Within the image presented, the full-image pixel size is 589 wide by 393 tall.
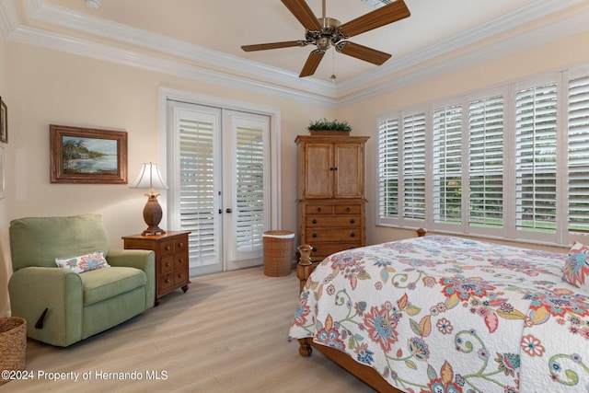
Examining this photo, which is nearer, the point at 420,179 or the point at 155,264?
the point at 155,264

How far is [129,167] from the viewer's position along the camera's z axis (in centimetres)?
357

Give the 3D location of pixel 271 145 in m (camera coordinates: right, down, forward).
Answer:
(-0.36, -0.80, 4.77)

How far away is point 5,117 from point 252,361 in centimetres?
304

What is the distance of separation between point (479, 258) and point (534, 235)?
5.58 ft

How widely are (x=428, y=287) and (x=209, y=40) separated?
3.58 m

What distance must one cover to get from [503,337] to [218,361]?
1760 mm

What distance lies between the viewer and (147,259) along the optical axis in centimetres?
290

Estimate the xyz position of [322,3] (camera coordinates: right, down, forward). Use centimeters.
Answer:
(26, -180, 282)

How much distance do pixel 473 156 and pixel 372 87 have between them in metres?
1.88

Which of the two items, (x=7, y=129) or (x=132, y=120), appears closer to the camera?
(x=7, y=129)

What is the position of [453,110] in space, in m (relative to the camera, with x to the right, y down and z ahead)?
(1.99, -1.07, 3.78)

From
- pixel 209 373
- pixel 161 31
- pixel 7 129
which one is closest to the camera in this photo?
pixel 209 373

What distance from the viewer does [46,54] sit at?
308 cm

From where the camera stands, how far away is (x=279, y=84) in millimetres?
4633

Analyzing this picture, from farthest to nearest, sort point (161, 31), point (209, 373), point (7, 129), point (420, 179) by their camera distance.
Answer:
point (420, 179) → point (161, 31) → point (7, 129) → point (209, 373)

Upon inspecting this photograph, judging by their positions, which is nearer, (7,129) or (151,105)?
(7,129)

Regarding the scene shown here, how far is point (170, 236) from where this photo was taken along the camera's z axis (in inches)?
129

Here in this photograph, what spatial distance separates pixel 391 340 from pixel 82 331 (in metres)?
2.25

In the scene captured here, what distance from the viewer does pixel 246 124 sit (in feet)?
14.9

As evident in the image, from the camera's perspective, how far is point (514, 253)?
6.90ft

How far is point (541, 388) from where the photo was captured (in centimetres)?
106

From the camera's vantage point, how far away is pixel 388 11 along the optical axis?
6.59 ft
